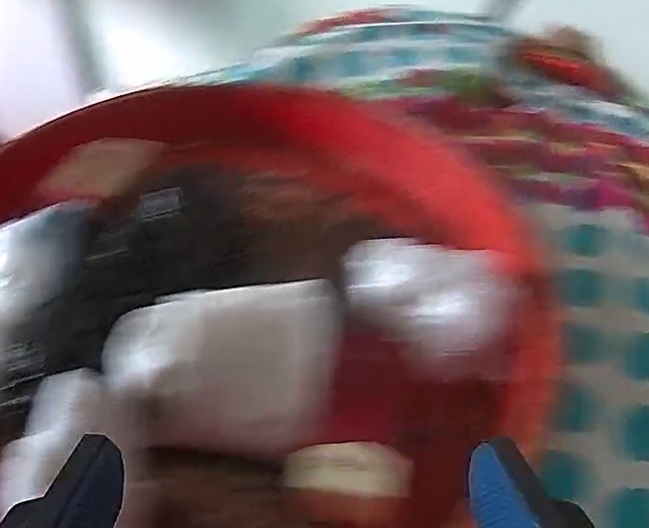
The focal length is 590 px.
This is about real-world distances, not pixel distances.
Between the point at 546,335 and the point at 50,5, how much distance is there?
978 mm

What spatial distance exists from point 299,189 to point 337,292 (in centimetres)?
8.1

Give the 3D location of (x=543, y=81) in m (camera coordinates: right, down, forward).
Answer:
(0.162, -0.136, 0.398)

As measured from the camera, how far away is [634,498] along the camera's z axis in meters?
0.181

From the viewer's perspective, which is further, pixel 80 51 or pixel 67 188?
pixel 80 51

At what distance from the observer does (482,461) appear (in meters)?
0.104

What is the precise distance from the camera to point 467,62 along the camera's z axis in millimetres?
381

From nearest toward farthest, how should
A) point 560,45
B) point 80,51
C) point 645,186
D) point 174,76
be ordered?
point 645,186 < point 560,45 < point 174,76 < point 80,51

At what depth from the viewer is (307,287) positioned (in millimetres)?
211

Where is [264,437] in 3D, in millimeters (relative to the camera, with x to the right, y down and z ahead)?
(-19, 57, 186)

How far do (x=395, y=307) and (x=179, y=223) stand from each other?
0.331ft

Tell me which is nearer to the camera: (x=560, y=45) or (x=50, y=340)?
(x=50, y=340)

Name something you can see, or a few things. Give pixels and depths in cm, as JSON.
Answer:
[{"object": "pale box", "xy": [345, 474], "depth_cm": 16.9}]

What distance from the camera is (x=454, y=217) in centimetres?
28.3

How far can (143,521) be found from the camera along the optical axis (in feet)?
0.615

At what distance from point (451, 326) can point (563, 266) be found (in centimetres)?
10.0

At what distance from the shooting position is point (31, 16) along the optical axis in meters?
0.920

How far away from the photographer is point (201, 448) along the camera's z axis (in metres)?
0.197
